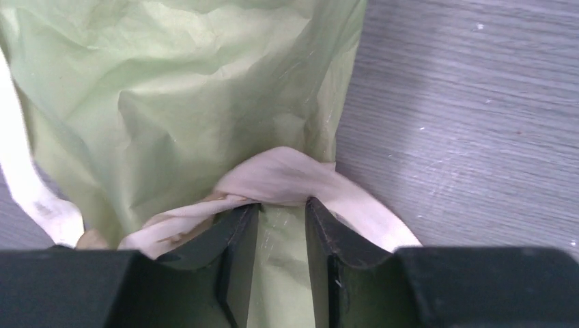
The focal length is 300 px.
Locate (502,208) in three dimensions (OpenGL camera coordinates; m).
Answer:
(0.115, -0.021, -0.155)

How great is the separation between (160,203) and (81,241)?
0.086 metres

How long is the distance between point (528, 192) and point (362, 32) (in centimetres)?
11.8

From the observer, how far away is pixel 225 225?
0.102m

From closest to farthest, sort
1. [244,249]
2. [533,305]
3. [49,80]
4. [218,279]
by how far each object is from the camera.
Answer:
[533,305]
[218,279]
[244,249]
[49,80]

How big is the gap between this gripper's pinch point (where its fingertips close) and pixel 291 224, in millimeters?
21

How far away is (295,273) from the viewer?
6.93 inches

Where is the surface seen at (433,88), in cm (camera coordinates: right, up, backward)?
(7.4, 4.0, -14.8)

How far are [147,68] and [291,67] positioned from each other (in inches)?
2.84

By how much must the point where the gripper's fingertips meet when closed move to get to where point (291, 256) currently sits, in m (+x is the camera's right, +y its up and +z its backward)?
(0.006, -0.034, -0.023)

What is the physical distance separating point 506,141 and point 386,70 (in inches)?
2.76

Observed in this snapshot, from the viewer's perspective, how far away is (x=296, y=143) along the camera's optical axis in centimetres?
15.3

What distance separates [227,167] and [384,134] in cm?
8.5

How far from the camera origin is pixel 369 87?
15.4cm

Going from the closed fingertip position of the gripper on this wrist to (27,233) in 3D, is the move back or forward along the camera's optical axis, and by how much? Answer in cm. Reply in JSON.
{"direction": "forward", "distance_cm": 7.7}

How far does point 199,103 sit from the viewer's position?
141 mm

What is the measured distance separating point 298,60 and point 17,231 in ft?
0.834

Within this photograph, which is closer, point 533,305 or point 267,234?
point 533,305

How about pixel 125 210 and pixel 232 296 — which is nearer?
pixel 232 296

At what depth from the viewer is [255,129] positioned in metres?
0.149

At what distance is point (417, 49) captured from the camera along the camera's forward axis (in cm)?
14.5

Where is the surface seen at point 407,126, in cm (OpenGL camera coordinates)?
(6.4, 2.2, -15.5)

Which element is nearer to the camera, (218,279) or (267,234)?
(218,279)

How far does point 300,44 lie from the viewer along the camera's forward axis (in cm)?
13.9

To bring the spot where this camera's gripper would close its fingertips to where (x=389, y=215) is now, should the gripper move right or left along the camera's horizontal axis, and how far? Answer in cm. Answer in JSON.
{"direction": "right", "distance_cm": 6.0}

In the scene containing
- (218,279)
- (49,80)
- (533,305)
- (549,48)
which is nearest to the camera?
(533,305)

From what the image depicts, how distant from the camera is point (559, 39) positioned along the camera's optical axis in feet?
0.438
